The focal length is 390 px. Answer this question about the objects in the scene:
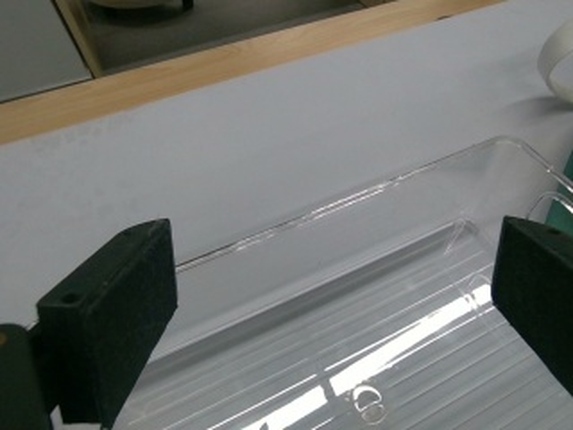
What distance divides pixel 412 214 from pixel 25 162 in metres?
0.311

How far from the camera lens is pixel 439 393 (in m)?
0.201

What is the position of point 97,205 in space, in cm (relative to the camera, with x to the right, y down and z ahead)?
(-14.0, -0.7, 29.1)

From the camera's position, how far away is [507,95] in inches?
13.77

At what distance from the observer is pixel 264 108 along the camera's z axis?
35.1cm

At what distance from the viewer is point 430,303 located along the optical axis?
23.1 cm

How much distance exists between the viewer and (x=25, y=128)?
14.72 inches

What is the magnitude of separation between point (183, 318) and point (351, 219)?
0.421 feet

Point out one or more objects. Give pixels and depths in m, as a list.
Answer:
- tray [380,296]: 0.236 m

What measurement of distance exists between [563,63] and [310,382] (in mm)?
394

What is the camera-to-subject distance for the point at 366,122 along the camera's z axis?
334 mm

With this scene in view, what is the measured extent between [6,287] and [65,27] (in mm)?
1227

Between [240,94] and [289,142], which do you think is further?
[240,94]

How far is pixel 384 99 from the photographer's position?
1.157 ft

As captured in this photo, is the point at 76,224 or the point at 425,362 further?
the point at 76,224

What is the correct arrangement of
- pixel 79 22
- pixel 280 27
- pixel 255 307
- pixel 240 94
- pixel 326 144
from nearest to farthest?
pixel 255 307 → pixel 326 144 → pixel 240 94 → pixel 79 22 → pixel 280 27

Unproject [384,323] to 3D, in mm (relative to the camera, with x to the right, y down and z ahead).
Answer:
(57, 63, 225)

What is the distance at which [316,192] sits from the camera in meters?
0.289
